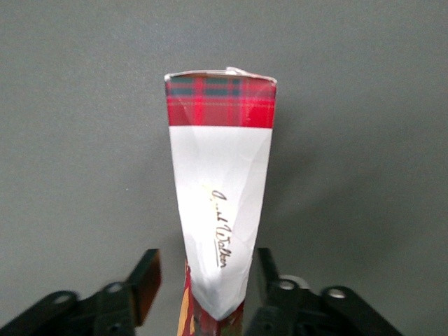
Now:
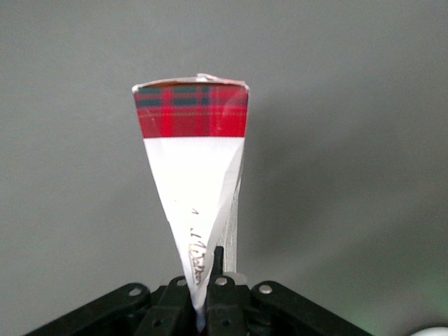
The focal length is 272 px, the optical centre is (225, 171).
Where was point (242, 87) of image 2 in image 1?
moved
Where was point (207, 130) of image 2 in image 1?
moved
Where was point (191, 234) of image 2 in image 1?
moved
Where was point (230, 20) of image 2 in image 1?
out of view
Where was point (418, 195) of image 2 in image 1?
out of view
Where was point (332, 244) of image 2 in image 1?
[384, 293]
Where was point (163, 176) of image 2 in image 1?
moved
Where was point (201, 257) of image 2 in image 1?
moved
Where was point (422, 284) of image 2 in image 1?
out of view
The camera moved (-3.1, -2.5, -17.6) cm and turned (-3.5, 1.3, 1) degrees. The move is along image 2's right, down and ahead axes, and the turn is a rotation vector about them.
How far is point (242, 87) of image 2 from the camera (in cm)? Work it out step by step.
Same point in image 1: it moved, so can't triangulate
Depth by eye ≈ 12.1 cm
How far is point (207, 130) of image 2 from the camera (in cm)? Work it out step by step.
Same point in image 1: it moved, so can't triangulate
Depth by eye ≈ 12.4 cm
